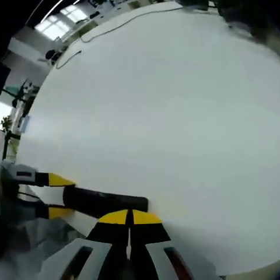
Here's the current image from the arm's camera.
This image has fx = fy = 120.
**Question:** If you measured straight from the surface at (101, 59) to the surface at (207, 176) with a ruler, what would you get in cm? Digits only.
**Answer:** 36.9

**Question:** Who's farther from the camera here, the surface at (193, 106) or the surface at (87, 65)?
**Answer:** surface at (87, 65)

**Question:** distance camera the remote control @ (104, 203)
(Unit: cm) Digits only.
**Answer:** 13.5

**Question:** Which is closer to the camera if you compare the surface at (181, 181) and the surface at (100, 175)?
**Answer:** surface at (181, 181)

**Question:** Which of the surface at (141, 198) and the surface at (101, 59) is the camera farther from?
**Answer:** surface at (101, 59)

